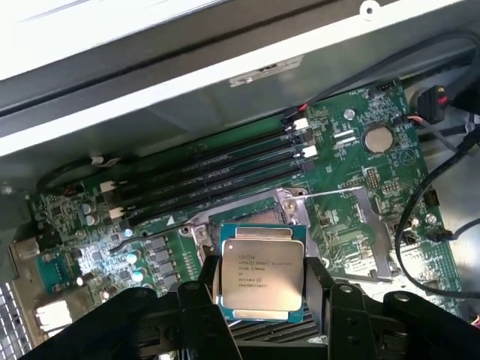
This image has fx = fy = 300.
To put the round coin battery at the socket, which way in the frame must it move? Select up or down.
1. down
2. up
1
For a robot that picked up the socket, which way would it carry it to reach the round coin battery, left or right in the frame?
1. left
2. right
2
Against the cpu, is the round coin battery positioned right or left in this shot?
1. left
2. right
2
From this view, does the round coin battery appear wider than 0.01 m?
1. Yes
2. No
1
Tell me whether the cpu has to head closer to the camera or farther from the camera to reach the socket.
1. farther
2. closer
1
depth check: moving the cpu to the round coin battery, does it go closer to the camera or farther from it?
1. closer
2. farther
2
